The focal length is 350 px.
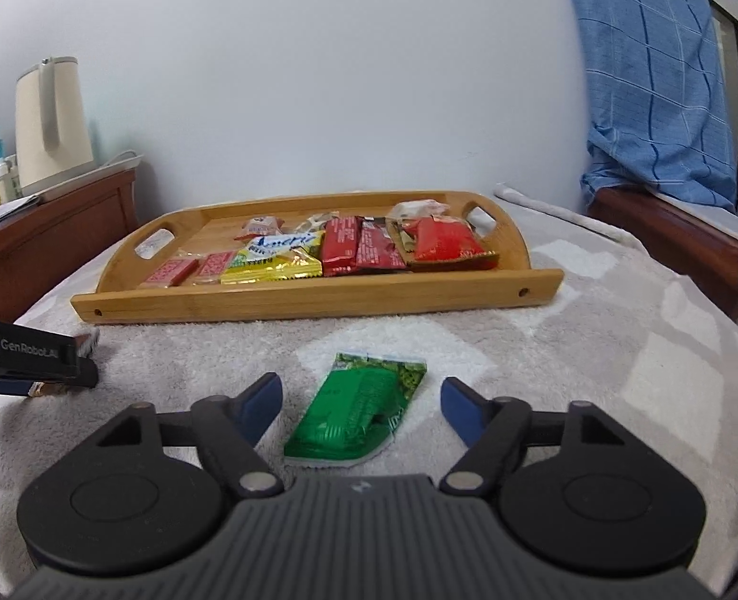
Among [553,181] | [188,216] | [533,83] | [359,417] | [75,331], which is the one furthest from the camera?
[553,181]

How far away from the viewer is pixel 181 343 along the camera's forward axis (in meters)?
0.215

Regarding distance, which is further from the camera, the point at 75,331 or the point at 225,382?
the point at 75,331

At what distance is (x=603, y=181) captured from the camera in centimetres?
54.6

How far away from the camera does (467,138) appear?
61.7cm

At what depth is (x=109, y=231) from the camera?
0.529 metres

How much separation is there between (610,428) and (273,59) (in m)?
0.725

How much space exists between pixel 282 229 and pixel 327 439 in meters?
0.281

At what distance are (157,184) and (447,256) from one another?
2.378 ft

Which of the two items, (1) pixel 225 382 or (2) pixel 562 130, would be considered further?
(2) pixel 562 130

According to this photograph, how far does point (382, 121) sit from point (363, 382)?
0.588 m

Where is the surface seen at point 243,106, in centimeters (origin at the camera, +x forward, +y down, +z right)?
(59.3, -38.1, -24.7)

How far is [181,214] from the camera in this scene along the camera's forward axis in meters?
0.389

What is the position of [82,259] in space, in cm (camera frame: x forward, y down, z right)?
(46.1, -6.8, -49.4)

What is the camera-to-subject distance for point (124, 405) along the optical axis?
0.166m

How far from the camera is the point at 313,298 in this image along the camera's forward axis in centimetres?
22.2

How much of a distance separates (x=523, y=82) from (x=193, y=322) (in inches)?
27.02

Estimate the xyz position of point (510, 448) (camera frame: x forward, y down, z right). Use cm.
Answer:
(6.9, 3.3, 3.1)

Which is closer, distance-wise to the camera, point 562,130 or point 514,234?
point 514,234

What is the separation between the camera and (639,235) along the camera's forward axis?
0.448 metres

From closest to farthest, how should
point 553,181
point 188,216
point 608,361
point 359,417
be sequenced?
point 359,417, point 608,361, point 188,216, point 553,181

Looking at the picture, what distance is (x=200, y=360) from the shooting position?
20.2 centimetres

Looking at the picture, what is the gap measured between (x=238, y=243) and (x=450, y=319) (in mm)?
234
